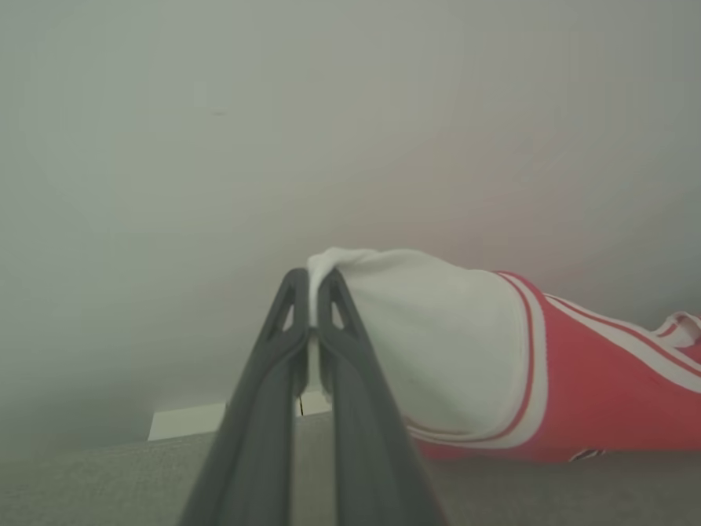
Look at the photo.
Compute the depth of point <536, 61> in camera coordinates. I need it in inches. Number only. 11.6
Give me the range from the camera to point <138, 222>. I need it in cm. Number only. 32.2
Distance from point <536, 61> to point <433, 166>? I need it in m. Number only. 0.107
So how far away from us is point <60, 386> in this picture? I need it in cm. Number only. 41.2
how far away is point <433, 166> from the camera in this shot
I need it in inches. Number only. 12.9
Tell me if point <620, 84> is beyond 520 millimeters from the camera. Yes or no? No.
